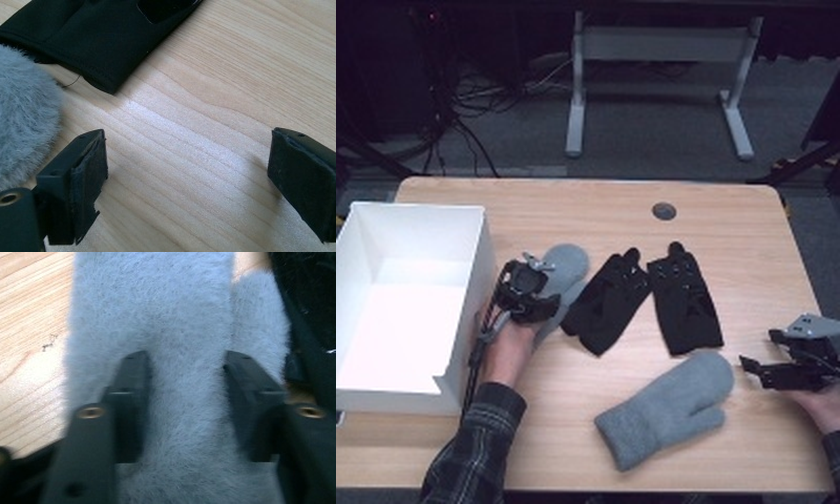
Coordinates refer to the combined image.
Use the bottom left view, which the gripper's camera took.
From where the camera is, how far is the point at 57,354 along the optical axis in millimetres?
130

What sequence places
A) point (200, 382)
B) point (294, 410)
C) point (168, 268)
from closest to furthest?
point (294, 410) < point (200, 382) < point (168, 268)

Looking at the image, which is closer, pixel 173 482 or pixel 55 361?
pixel 173 482

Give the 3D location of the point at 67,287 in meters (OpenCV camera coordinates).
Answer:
(-0.057, -0.052, 0.145)

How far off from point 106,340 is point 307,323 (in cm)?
8.8

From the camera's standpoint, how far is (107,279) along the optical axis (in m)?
0.124

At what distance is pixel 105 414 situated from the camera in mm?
72

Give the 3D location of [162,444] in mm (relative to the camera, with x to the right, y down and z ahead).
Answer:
(-2, 24, 92)

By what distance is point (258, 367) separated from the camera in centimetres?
9.1

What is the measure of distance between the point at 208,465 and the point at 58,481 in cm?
5.4

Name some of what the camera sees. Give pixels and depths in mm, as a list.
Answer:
- mitten (179, 308): 117 mm

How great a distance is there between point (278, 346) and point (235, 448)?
1.87 inches

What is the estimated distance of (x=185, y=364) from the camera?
10.5 centimetres

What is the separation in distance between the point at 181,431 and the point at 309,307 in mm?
81

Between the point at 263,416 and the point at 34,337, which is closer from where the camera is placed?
the point at 263,416

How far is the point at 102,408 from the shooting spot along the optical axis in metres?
0.075

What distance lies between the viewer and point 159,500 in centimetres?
8.8

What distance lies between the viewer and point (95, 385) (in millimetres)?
107
